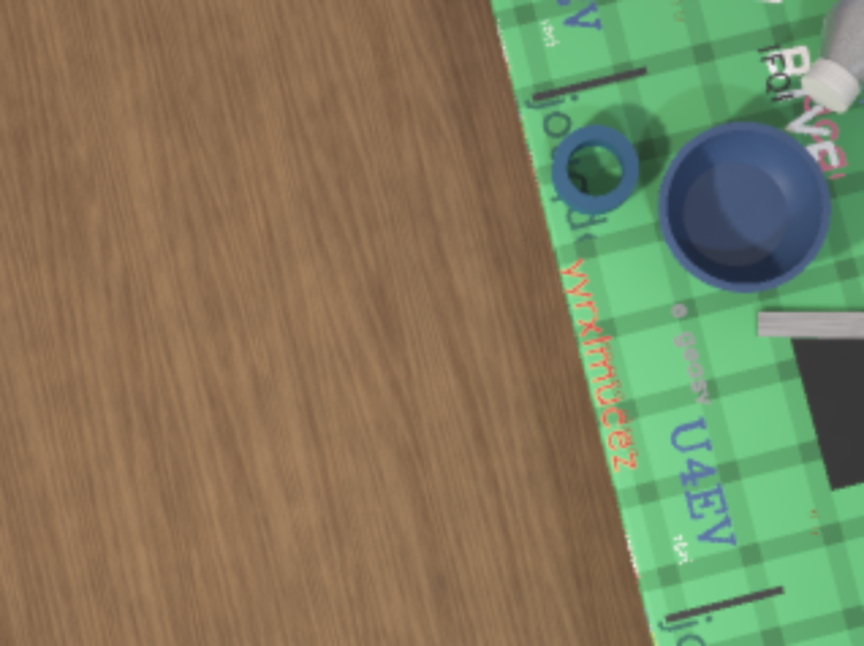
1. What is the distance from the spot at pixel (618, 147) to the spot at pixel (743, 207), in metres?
0.078
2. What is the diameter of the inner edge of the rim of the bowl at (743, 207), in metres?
0.084
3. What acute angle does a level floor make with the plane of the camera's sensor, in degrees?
5
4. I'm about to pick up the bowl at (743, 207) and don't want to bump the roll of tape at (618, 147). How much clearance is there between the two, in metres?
0.015
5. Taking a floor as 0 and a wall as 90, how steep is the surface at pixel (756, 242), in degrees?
2
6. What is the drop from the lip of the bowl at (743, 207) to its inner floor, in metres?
0.027
